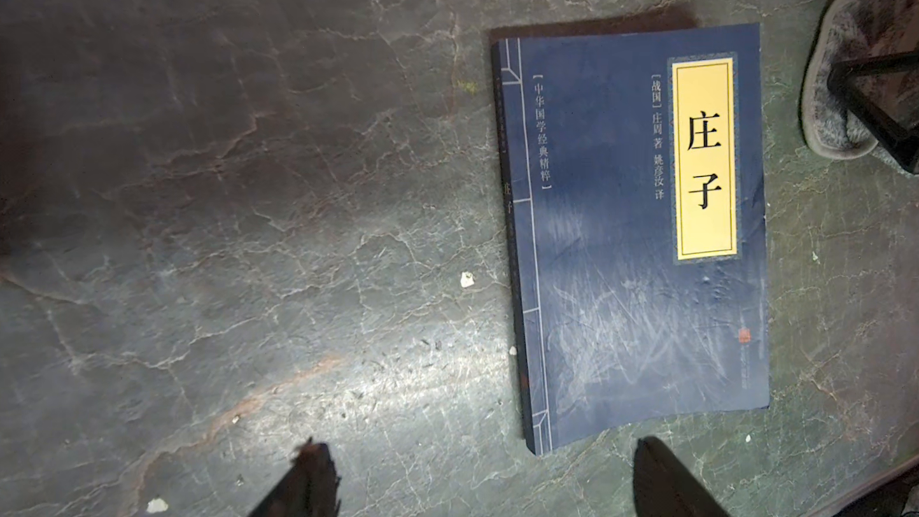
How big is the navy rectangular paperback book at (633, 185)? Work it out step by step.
Physical size ≈ 18.8 cm
Edges: (625, 34), (646, 419)
Size in pixels = √((646 − 625)² + (419 − 34)²) = 386 px
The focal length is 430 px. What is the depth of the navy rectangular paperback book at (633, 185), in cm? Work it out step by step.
Distance from the camera = focal length × physical size / size in pixels = 430 × 18.8 / 386 = 20.9 cm
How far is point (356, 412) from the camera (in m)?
0.19
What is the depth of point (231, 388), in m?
0.17
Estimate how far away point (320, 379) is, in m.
0.18
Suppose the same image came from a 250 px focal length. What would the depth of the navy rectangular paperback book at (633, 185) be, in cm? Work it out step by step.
Distance from the camera = focal length × physical size / size in pixels = 250 × 18.8 / 386 = 12.2 cm
